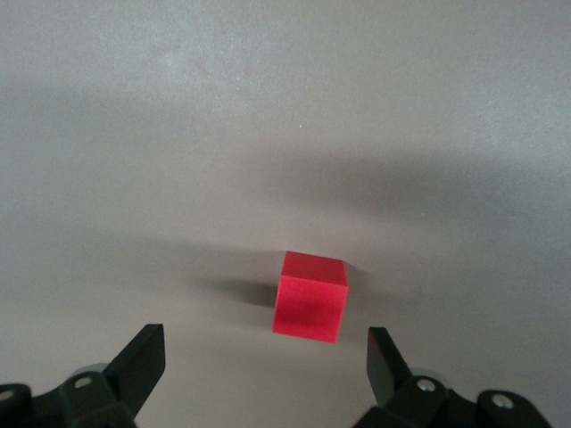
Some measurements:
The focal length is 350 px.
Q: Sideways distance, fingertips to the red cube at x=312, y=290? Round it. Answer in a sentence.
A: Seen from the wrist camera, the red cube at x=312, y=290 is offset from the fingertips by 2 cm right.
